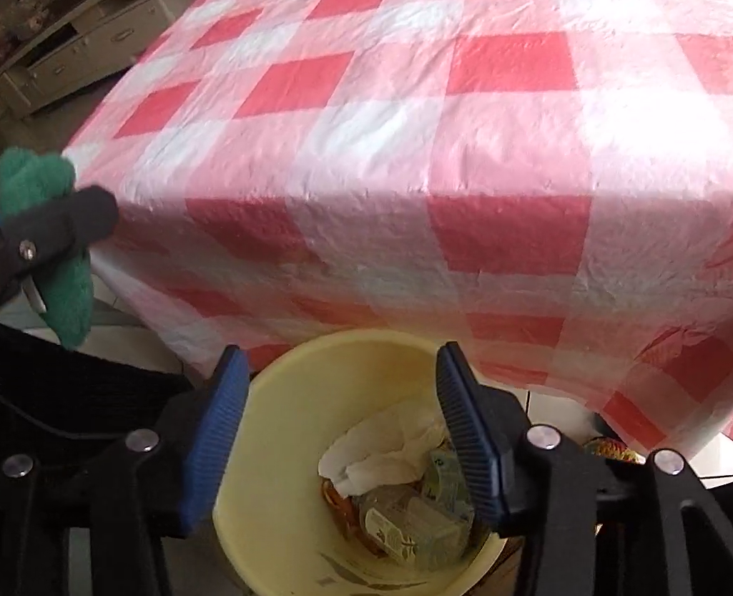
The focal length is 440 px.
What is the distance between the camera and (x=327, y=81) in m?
0.199

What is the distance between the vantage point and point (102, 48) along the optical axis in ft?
4.554

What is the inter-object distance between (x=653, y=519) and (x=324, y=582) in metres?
0.322

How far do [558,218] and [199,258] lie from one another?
0.625 ft

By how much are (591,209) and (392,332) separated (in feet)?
0.635

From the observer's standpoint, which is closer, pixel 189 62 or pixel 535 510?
pixel 535 510

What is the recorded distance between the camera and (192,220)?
19.5 centimetres

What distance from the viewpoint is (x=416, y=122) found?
0.161 m

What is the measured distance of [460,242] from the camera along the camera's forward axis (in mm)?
160

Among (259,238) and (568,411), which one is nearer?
(259,238)

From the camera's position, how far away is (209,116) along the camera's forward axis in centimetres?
21.7

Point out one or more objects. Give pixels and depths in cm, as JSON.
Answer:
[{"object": "yellow bin", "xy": [272, 562], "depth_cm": 28.5}, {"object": "green cloth", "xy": [39, 186], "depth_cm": 10.3}]

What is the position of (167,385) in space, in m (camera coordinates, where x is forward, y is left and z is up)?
(0.381, 0.185, -0.086)

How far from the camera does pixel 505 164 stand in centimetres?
13.6

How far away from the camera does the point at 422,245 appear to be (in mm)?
166

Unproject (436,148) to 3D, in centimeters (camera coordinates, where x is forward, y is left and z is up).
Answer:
(14.9, -2.5, 5.3)

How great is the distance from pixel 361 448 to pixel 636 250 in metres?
0.374

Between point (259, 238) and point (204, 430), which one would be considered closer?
point (204, 430)
